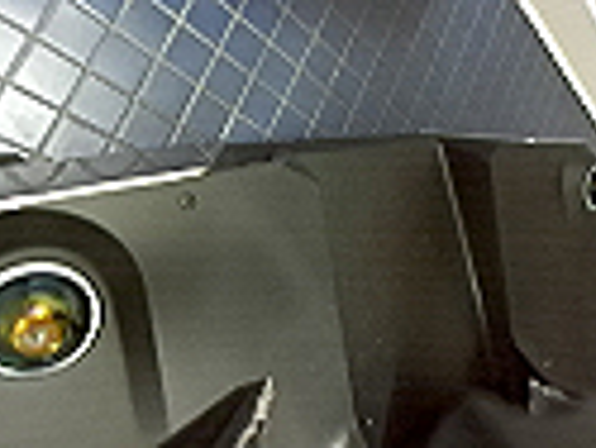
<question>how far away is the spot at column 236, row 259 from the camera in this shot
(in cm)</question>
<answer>27.5 cm</answer>
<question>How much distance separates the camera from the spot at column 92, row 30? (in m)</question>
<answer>0.460 m</answer>
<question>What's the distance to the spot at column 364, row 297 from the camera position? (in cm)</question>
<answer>36.6 cm</answer>
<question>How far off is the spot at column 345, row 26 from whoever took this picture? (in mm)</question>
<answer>620 mm</answer>
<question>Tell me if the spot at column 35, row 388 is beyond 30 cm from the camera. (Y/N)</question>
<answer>N</answer>
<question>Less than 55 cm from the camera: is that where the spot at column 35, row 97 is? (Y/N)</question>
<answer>Y</answer>
